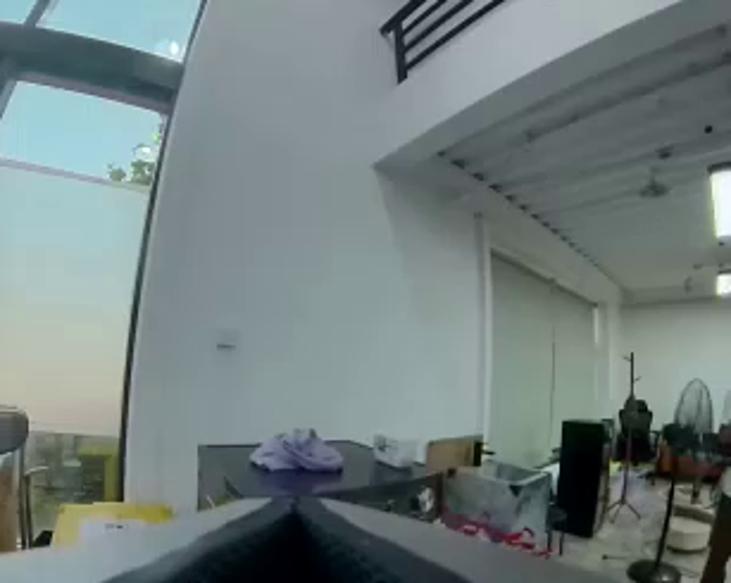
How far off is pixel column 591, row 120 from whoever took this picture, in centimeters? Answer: Approximately 196.8 cm.
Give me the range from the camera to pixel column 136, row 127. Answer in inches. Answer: About 63.7 in from the camera.
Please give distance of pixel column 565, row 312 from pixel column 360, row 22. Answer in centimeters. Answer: Around 376.8 cm, point to point.
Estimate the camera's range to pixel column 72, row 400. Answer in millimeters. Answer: Approximately 1244 mm.
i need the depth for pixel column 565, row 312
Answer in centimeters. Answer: Roughly 425.2 cm from the viewpoint.
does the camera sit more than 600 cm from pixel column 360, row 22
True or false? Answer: False.
